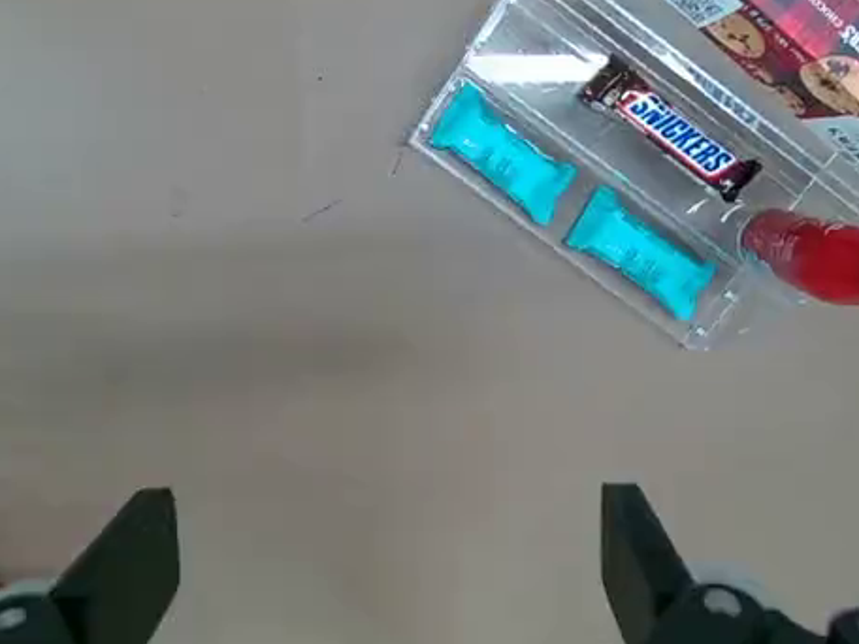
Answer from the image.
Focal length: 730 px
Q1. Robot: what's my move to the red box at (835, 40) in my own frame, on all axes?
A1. 0.220 m to the right; 0.130 m up; 0.247 m forward.

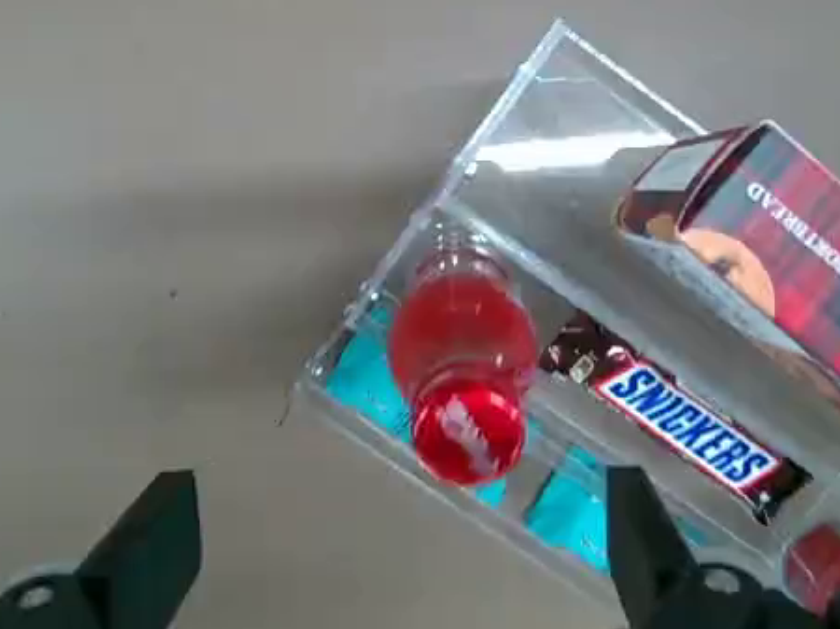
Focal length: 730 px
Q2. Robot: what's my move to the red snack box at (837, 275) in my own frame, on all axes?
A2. 0.113 m to the right; 0.036 m up; 0.043 m forward.

